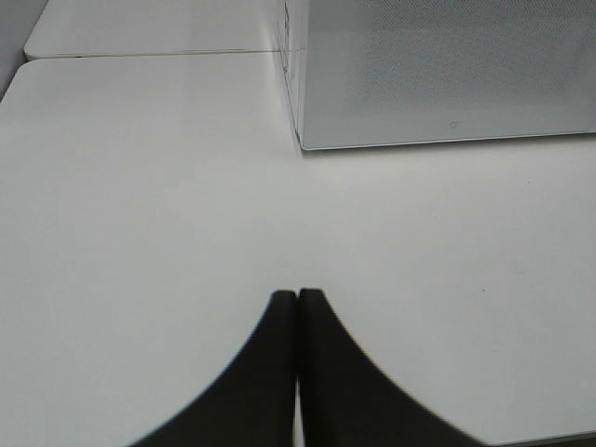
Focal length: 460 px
the white microwave @ (x=447, y=75) distance from viewpoint:
46 centimeters
depth of the spot at (x=580, y=21):
44 centimeters
3D distance between the white microwave @ (x=447, y=75) and the spot at (x=474, y=386):
29 centimeters
